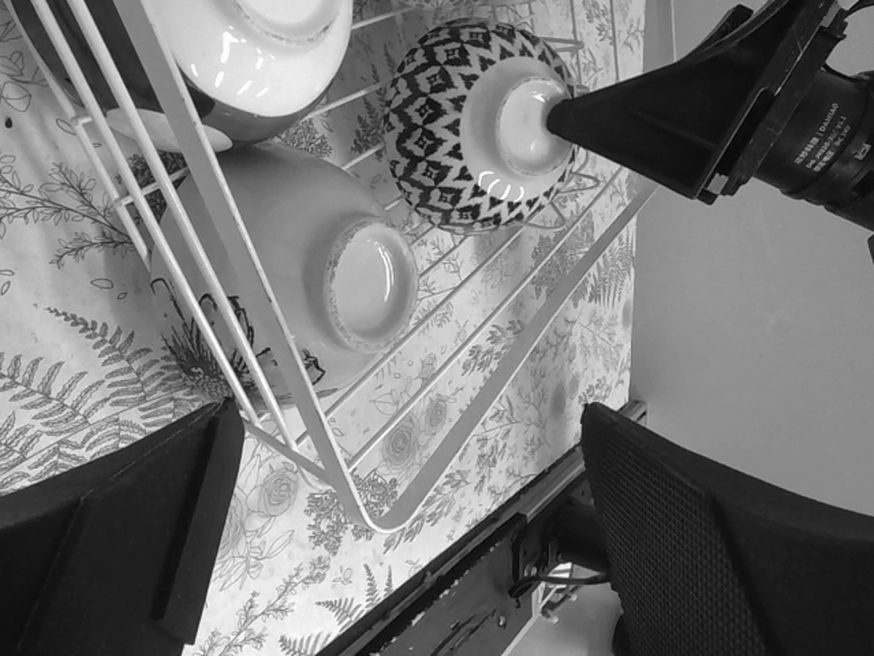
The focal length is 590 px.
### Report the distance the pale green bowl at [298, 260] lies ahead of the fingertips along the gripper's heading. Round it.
Approx. 3 in

